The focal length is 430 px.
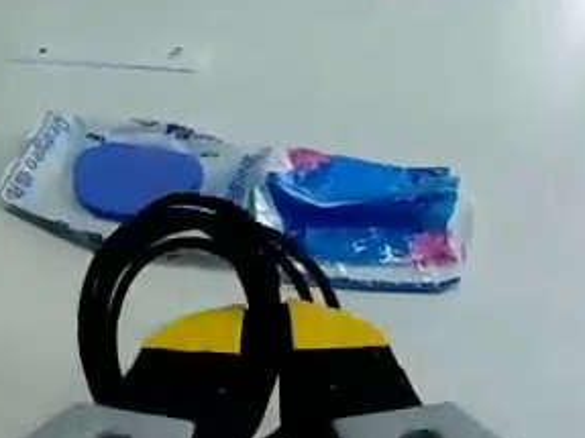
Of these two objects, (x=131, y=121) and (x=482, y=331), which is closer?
(x=482, y=331)

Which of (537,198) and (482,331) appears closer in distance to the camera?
(482,331)

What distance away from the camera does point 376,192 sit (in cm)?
29.3

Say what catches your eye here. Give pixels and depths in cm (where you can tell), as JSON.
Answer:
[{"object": "crumpled blue plastic wrapper", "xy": [365, 210], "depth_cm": 28.5}, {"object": "coiled black cable", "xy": [182, 247]}]

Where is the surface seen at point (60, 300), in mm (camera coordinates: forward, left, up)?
(258, 152, -63)

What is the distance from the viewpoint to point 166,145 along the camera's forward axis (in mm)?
343

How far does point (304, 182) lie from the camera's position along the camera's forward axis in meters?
0.299

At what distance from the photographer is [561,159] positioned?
0.341 meters

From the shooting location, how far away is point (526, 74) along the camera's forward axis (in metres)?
0.432

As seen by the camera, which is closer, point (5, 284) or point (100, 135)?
point (5, 284)

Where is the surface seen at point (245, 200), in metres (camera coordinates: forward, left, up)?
(0.279, 0.030, 0.012)

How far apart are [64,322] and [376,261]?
0.206m

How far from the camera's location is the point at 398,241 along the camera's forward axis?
0.936ft

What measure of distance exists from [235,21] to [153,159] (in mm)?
276

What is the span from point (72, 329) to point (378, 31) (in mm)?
463

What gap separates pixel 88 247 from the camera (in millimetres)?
287

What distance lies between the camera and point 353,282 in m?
0.271

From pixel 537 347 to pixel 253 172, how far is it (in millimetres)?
230
